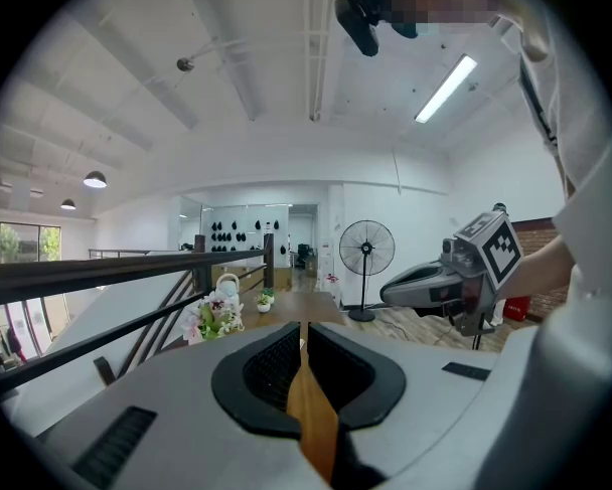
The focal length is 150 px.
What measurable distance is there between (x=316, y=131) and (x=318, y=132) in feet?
0.142

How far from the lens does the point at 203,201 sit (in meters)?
3.845

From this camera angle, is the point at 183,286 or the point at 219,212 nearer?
the point at 183,286

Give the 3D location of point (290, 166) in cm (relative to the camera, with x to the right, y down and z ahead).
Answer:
(-26.1, -133.1, 239.3)

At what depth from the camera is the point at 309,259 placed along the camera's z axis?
480.0 centimetres

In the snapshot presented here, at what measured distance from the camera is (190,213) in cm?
362.9

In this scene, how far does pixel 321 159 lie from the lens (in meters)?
2.390

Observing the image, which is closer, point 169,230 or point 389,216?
point 389,216

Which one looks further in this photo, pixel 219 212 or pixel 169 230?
pixel 219 212

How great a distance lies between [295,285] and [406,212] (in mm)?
3276

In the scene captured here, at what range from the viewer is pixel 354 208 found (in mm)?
2416

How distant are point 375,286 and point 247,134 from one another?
365.3cm

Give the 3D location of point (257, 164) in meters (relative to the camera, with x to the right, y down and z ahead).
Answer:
(-0.848, -1.410, 2.401)

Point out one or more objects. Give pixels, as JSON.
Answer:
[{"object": "thin slit", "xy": [302, 328]}]

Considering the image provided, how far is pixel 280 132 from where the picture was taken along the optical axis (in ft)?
7.901

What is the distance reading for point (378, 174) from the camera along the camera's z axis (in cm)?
239.3

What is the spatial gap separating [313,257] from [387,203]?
2848 millimetres

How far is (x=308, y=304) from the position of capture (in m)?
0.832
